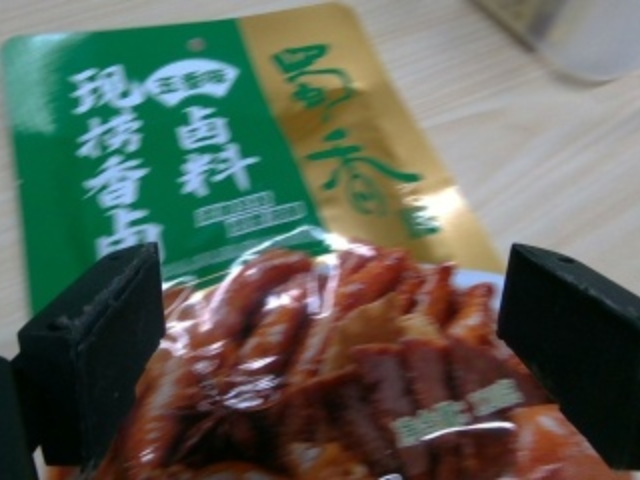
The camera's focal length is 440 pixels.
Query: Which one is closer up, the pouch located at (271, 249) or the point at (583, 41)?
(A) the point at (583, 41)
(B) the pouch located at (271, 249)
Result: (B)
